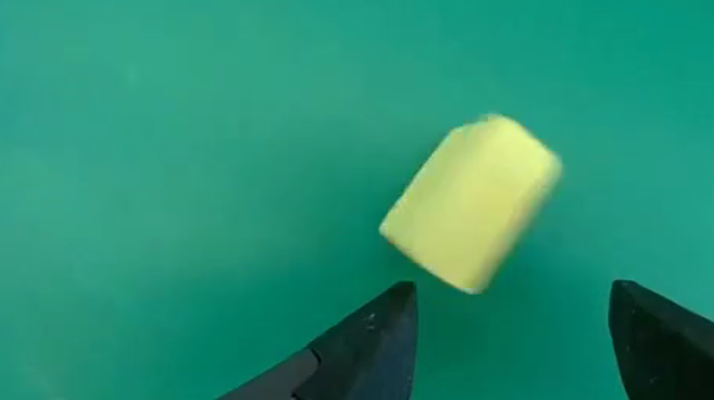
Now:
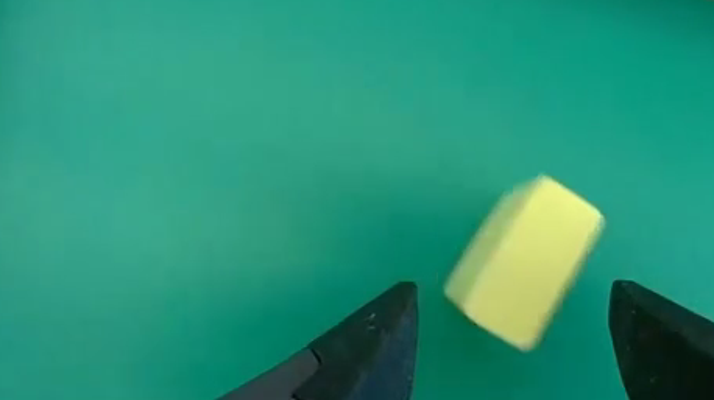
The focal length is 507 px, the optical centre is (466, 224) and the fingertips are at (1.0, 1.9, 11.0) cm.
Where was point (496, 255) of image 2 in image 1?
[440, 194]
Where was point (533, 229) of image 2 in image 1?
[482, 170]
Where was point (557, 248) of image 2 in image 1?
[507, 189]
